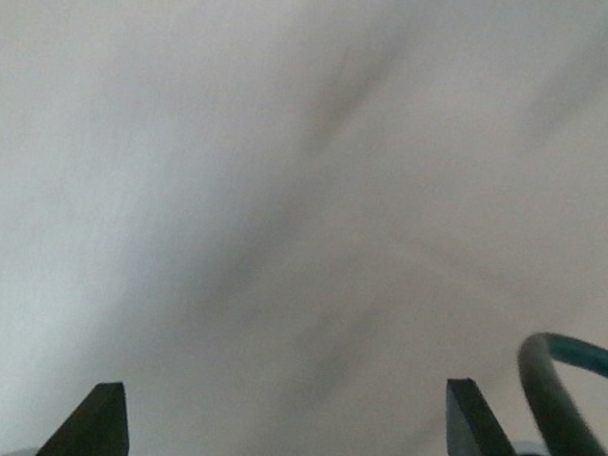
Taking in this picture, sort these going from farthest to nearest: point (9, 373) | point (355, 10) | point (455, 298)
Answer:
point (9, 373)
point (455, 298)
point (355, 10)

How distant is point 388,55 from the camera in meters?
0.217

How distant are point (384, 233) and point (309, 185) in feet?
0.137

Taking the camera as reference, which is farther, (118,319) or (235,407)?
(235,407)

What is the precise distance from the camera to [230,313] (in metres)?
0.275

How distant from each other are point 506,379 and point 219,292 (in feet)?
0.513

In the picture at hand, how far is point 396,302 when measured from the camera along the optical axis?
0.269 meters

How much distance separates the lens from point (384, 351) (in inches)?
11.12

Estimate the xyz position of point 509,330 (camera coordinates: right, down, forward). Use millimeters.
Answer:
(104, 51, 274)

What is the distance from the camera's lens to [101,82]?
226 mm

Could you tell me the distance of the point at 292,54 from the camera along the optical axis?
21.9 cm

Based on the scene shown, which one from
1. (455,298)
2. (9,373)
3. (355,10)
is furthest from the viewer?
(9,373)

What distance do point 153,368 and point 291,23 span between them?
189mm

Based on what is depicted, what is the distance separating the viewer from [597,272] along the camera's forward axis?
0.258 m

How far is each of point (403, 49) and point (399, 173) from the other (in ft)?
0.177

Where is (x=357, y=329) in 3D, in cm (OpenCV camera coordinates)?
(2.7, 5.0, 27.7)

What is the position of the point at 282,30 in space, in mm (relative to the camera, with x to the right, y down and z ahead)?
(-8, -80, 215)

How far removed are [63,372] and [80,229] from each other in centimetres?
8.6

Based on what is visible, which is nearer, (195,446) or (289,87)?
(289,87)

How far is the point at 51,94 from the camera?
229 mm

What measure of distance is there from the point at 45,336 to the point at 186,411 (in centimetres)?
8.4

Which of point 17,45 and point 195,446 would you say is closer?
point 17,45

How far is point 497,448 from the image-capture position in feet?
0.382
